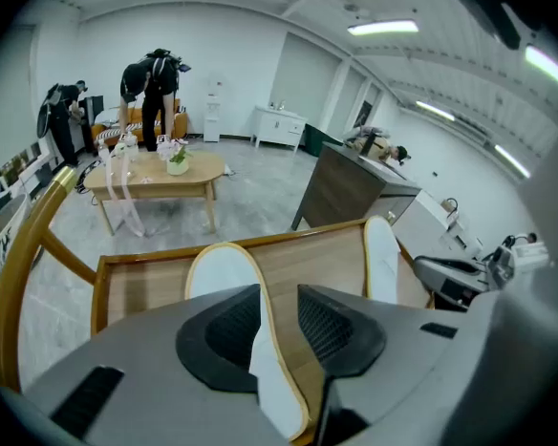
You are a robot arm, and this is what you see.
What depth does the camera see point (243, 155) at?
2.22 m

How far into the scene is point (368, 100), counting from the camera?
3.08 m

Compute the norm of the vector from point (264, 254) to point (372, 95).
5.47 m

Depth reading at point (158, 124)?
1.64 m

